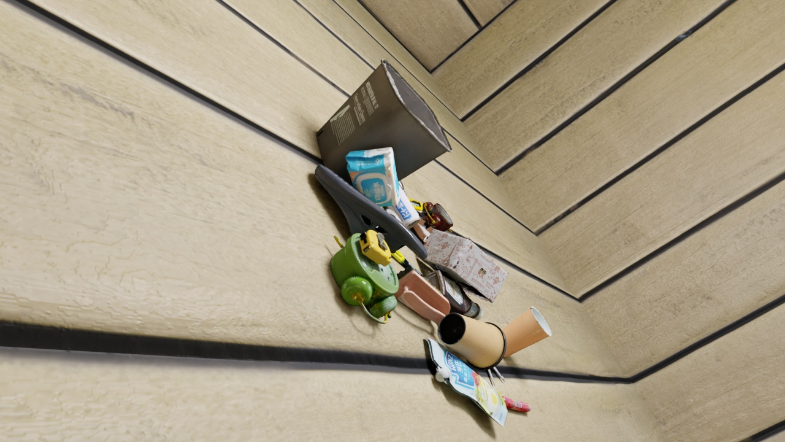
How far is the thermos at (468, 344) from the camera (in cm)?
105.2
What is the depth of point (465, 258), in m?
1.26
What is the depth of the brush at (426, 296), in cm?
104.6
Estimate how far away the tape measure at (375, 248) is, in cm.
90.5
